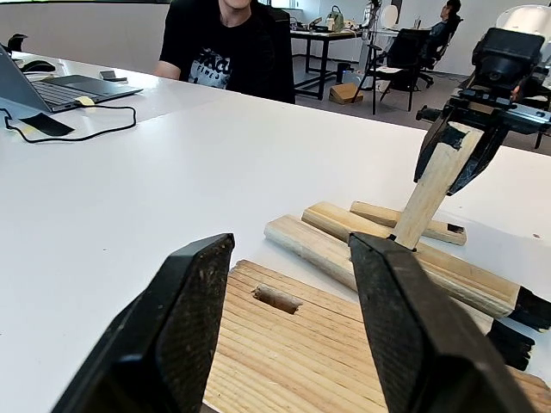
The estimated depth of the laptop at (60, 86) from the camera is 65.3 cm.
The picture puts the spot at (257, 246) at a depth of 26.9 cm.
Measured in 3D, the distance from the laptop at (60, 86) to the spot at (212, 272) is 86.5 cm.
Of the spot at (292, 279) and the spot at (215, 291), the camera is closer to the spot at (215, 291).
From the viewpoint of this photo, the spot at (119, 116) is 54.6 cm away.
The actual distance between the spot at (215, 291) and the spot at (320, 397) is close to 11.4 cm.
